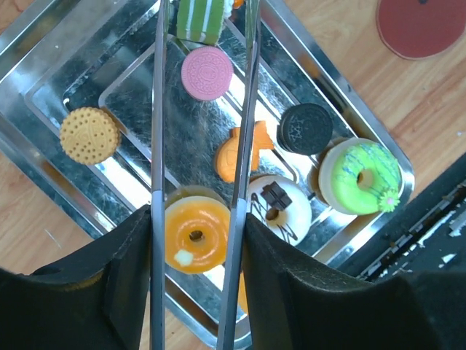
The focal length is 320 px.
If a robot misplaced the orange fish pastry onto the yellow cookie at <90, 135>'s location, which direction in the image fixes it, right or left? -> Right
Right or left: which direction should I push the yellow cookie at <90, 135> to close its gap with the photo's centre line? -> Right
